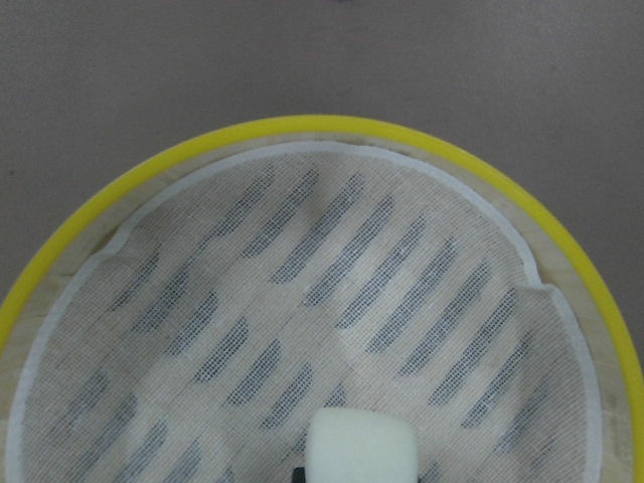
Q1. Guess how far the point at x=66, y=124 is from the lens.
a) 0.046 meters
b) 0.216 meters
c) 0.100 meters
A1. b

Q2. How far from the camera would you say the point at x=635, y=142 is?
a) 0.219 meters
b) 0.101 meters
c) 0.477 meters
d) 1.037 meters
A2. a

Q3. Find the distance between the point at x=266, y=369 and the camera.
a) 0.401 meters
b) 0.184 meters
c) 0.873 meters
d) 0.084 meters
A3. b

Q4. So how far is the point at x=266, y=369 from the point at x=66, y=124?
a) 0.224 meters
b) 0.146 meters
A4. b

